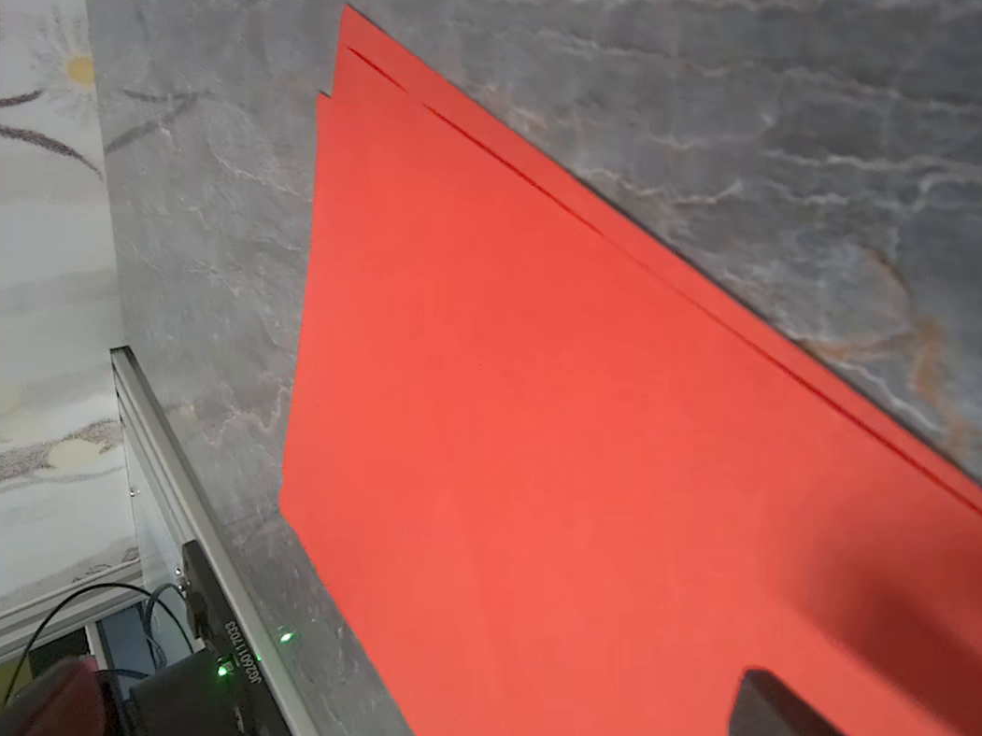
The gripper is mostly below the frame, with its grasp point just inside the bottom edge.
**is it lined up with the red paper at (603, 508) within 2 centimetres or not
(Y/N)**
N.

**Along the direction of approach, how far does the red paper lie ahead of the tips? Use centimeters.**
About 4.4 centimetres.

